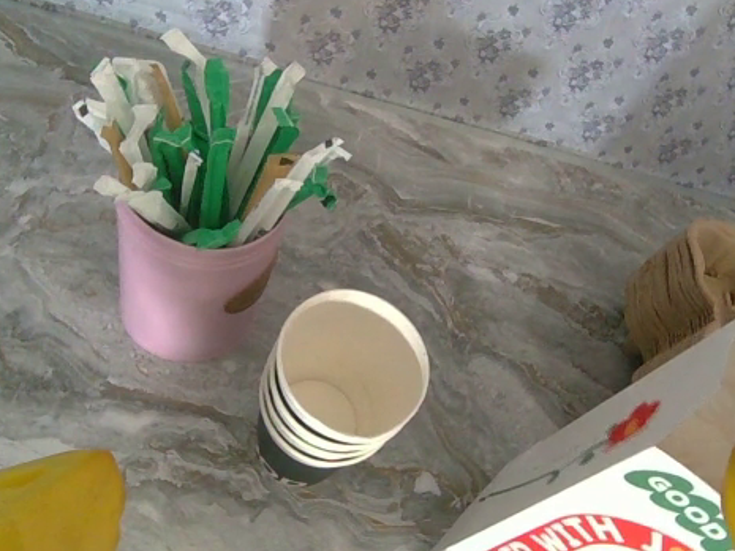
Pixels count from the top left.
the spot at pixel [666, 464] camera range	24.6 centimetres
Euclidean distance the bag @ [688, 414] to the spot at pixel [340, 169]	45.0 centimetres
the spot at pixel [7, 384] observed depth	44.5 centimetres
